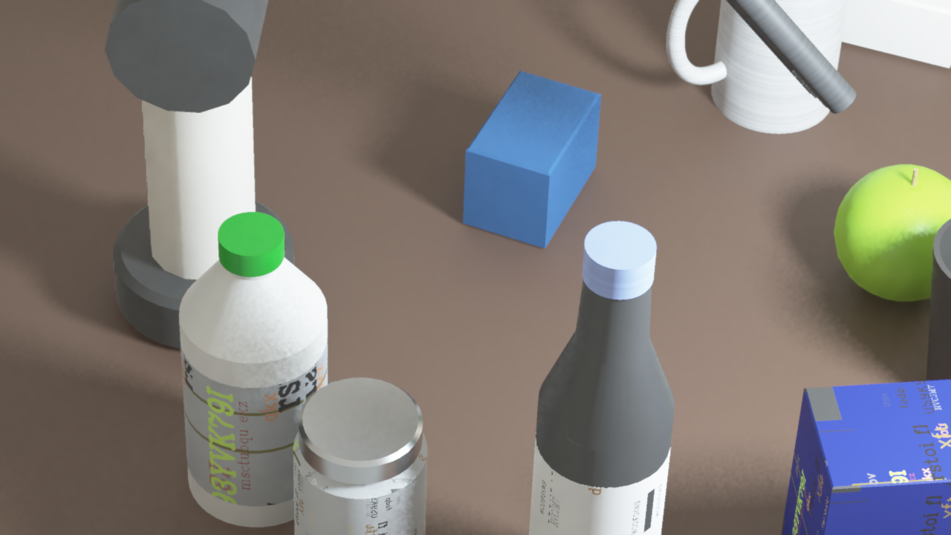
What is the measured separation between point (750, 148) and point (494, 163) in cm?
17.2

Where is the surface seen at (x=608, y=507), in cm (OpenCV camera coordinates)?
(5.8, 10.5, 123.9)

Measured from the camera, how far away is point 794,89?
1.570 m

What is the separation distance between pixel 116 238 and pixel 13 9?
0.695 feet

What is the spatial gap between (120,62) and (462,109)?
313 millimetres

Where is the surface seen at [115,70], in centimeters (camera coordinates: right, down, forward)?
(-17.0, -9.3, 133.3)

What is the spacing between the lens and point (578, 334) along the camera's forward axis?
47.35 inches

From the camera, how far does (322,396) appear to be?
127.9 centimetres

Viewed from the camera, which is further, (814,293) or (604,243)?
(814,293)

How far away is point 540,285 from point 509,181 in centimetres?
5.7

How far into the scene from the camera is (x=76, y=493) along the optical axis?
1.374 m

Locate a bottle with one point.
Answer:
(249, 372)

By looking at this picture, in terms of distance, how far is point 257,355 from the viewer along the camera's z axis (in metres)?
1.285

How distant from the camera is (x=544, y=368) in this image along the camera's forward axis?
1447 mm

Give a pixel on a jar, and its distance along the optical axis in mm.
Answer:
(359, 461), 1250 mm

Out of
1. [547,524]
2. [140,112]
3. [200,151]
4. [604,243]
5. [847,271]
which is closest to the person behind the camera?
[604,243]

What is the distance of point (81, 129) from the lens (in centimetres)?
157.4

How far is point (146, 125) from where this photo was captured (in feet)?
4.546

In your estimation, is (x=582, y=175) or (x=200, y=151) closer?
(x=200, y=151)
